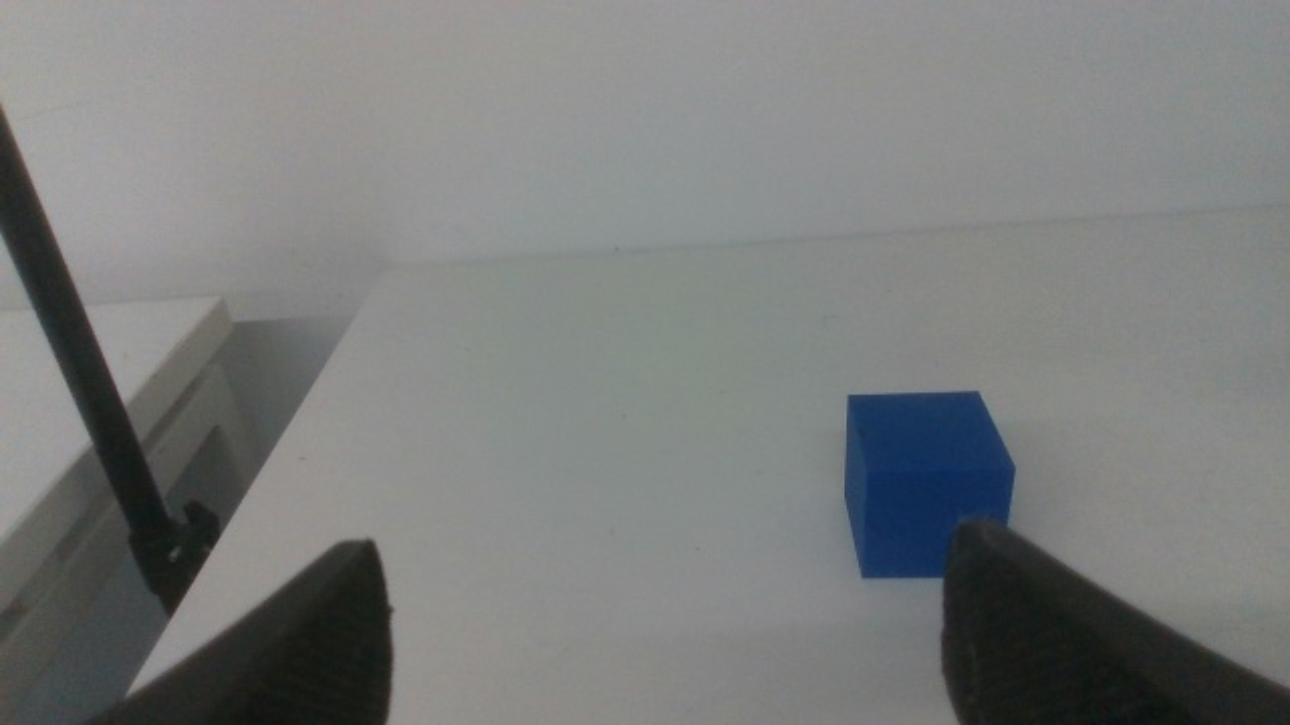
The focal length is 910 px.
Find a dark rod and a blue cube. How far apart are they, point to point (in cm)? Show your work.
Dark rod: pixel (25, 224), depth: about 37.8 cm
Blue cube: pixel (930, 462), depth: about 31.1 cm
Gap in the image plane: about 36.6 cm
Depth gap = 37.8 - 31.1 = 6.7 cm
Distance = sqrt(gap in the image plane^2 + depth gap^2) = sqrt(36.6^2 + 6.7^2) = 37.2 cm
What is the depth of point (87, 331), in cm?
41.7
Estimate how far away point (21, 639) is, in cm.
41.9
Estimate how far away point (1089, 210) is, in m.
0.615
